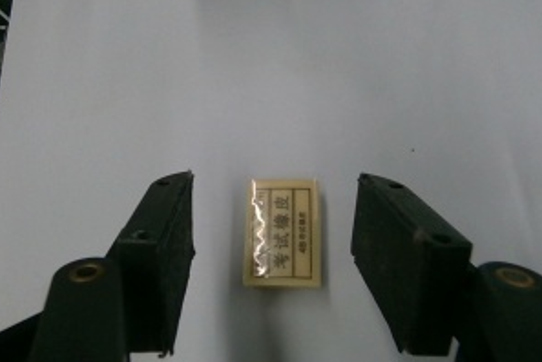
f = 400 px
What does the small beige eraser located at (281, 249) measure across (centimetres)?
Roughly 2.2 centimetres.
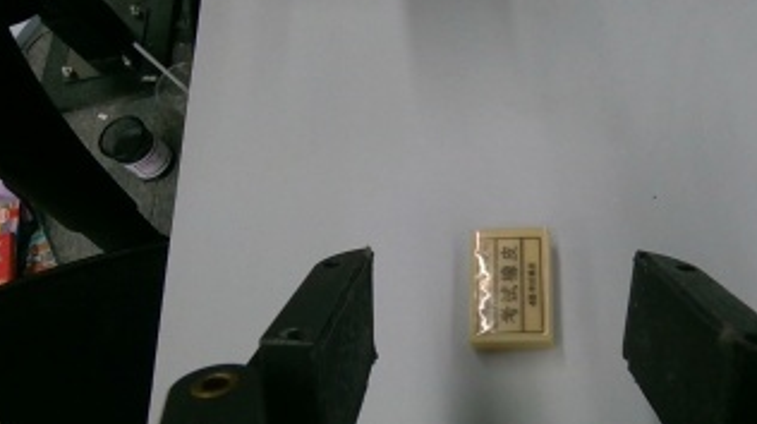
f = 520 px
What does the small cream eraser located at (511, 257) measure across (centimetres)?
Roughly 2.1 centimetres.
